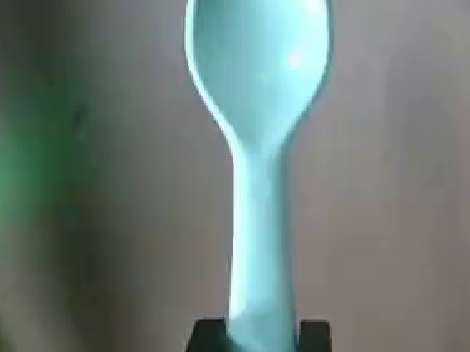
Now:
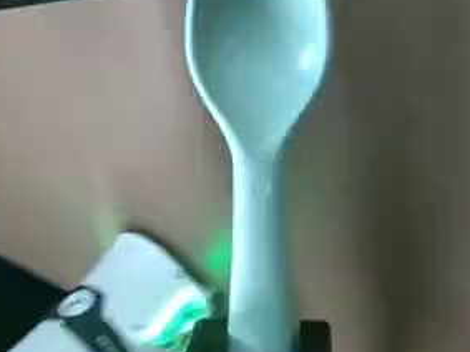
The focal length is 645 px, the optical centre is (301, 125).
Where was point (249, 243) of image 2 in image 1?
moved
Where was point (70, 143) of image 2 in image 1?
out of view
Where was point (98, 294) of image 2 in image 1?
out of view
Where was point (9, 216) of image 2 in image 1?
out of view
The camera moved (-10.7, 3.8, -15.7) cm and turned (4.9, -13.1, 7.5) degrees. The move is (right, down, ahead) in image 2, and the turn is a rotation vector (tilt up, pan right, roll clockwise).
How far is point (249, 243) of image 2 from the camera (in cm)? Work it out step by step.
In image 1: it moved, so can't triangulate
Depth ≈ 14.2 cm
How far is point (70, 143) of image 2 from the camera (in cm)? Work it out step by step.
In image 1: out of view, so can't triangulate
Depth ≈ 77.8 cm
